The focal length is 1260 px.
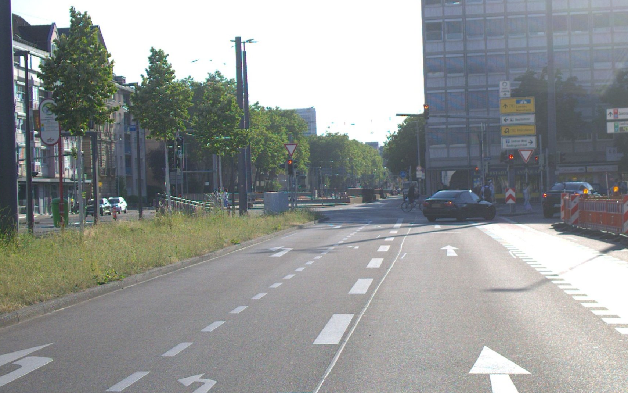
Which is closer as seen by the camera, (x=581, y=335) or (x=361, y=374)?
(x=361, y=374)

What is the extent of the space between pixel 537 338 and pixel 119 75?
56.9 feet

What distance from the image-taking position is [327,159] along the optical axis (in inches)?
2675

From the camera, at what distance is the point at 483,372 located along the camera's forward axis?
415 inches

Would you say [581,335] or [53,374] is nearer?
[53,374]

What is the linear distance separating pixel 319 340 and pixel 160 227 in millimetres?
22947

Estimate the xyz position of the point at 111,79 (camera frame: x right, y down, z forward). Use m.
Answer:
(-4.59, -2.63, 28.51)

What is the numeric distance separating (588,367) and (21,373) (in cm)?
485

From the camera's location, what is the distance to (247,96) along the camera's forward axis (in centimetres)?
4884

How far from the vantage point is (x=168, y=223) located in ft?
124

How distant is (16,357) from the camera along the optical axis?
38.3ft

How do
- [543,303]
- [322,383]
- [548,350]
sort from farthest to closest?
[543,303] → [548,350] → [322,383]

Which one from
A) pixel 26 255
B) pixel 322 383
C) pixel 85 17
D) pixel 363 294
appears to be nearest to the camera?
pixel 322 383

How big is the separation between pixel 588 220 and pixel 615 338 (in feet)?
104

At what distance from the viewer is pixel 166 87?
127 feet

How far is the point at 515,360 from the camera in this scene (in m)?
11.3

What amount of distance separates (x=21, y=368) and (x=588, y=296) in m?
9.39

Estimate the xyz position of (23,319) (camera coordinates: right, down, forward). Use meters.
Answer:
(-3.30, 1.39, 14.29)

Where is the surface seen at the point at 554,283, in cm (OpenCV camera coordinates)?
(387, 139, 2029)

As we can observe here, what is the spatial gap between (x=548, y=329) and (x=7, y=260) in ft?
33.4

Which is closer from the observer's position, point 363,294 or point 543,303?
point 543,303

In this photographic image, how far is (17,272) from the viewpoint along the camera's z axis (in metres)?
20.2

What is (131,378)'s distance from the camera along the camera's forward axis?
33.8 ft
